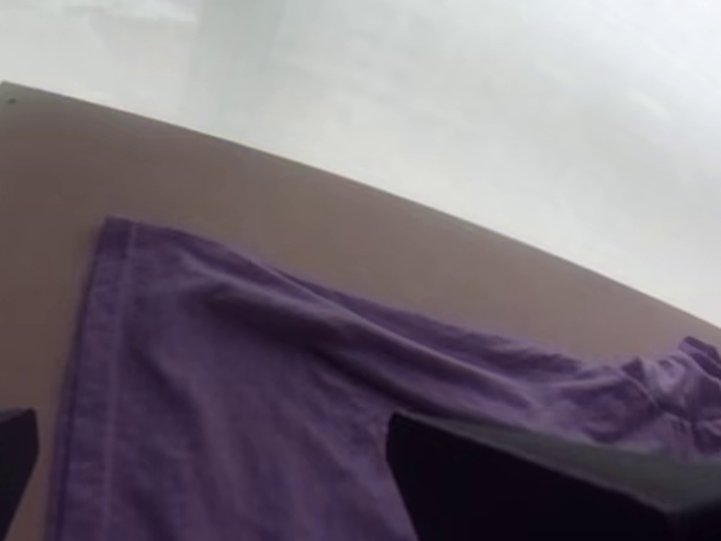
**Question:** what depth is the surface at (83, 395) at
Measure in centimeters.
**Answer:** 30 cm

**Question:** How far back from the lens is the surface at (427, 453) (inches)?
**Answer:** 4 in

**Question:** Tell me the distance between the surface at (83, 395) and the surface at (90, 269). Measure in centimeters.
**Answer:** 9 cm

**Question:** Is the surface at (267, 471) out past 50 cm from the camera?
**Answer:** no

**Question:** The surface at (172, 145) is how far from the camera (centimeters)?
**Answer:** 46 cm

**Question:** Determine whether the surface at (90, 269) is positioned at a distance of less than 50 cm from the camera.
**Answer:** yes

